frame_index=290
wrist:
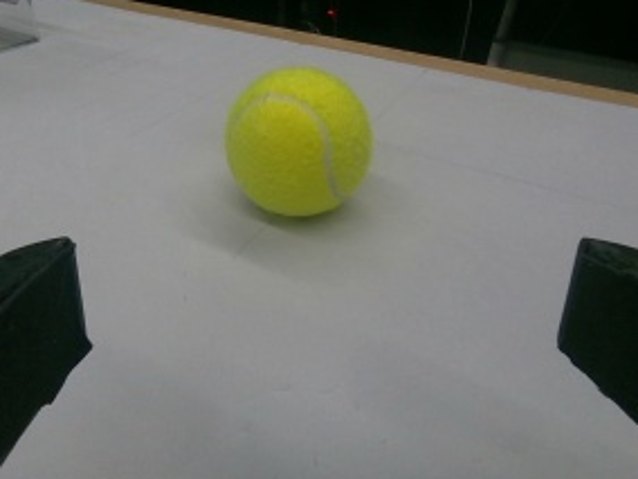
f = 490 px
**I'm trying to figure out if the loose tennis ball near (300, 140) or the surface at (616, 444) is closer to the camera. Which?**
The surface at (616, 444).

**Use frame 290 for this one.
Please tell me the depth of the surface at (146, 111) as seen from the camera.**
320 millimetres.

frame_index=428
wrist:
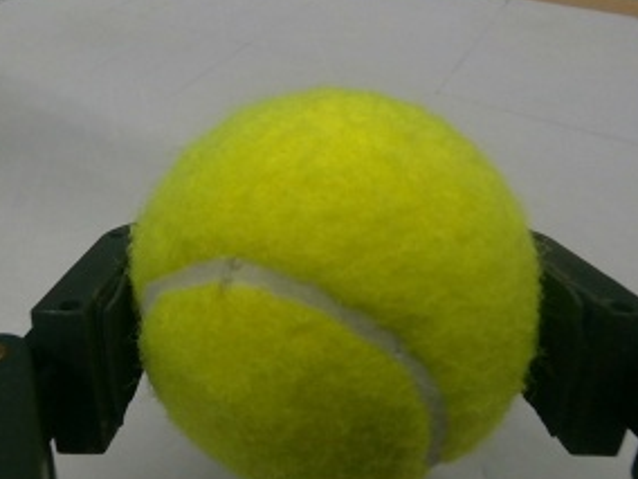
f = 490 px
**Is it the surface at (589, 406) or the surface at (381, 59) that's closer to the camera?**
The surface at (589, 406).

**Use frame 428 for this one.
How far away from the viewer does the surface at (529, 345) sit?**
65 millimetres.

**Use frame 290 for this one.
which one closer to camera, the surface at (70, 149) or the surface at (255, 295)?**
The surface at (255, 295).

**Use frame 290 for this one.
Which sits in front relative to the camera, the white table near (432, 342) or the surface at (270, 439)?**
The surface at (270, 439).

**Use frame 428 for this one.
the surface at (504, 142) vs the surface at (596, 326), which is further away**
The surface at (504, 142).

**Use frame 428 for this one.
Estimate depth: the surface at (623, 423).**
74 millimetres.

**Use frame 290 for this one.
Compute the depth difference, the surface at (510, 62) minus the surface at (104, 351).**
1346 millimetres.

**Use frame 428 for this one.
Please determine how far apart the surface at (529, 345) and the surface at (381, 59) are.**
247 millimetres.

